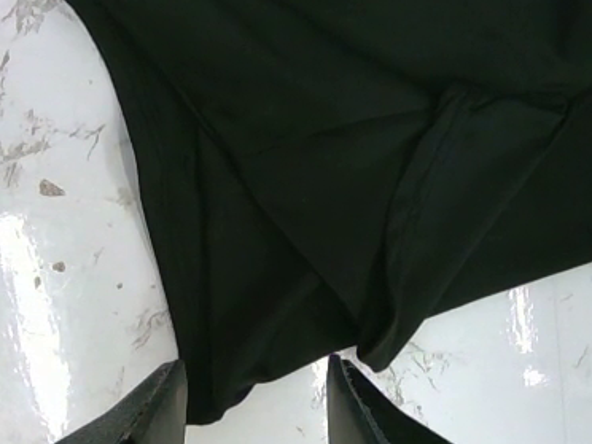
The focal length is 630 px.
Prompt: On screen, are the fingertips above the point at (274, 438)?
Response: Yes.

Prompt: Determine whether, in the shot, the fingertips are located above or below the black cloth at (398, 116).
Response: The fingertips appear below the black cloth at (398, 116) in the shot.

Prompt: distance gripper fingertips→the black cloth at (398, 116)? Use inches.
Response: About 7.2 inches straight-line.

